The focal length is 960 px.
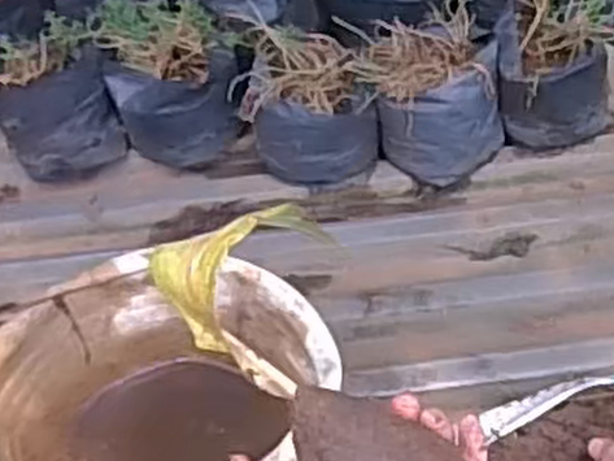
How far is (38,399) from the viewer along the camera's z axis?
30.77 inches

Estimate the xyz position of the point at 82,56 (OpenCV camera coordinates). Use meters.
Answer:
(-0.221, -0.177, 1.009)

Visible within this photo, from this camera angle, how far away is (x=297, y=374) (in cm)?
75.0

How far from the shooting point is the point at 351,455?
43.7 cm

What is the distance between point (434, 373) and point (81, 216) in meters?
0.41

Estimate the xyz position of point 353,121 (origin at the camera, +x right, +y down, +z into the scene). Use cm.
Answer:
(4.7, -10.6, 93.1)

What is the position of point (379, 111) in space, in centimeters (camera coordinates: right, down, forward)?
(7.2, -11.7, 93.4)

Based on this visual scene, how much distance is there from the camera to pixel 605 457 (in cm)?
63.9

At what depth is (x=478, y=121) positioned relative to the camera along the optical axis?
0.93 metres

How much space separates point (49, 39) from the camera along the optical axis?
1.01 m

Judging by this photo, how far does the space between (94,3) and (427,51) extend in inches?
13.62

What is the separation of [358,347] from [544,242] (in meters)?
0.21

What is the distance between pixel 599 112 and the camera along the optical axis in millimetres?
967

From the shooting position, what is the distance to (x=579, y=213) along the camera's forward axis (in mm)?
927

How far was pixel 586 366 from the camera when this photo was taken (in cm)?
83.7
